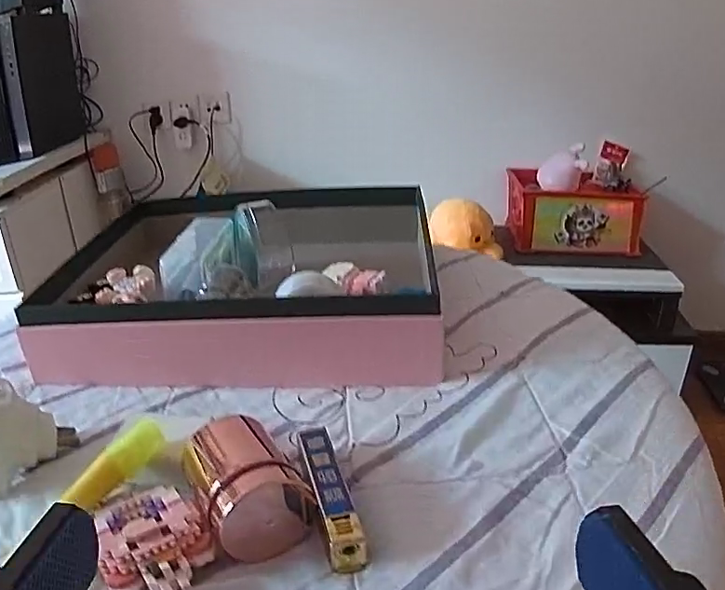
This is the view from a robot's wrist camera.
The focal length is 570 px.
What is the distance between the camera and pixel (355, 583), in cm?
20.9cm
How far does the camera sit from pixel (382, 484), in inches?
10.3in
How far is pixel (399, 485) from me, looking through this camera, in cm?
26.0cm
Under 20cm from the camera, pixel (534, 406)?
No
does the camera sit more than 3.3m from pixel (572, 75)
No
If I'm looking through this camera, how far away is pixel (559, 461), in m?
0.266m
